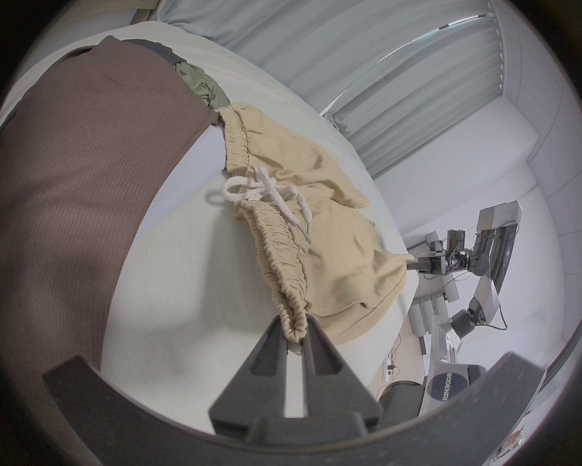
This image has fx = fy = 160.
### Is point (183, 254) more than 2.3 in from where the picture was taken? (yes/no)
Yes

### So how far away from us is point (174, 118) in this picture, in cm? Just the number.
10.3

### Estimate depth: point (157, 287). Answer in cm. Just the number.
8.4

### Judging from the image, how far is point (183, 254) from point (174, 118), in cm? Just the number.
12.4

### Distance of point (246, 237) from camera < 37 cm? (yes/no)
Yes

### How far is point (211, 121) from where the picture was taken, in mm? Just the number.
145

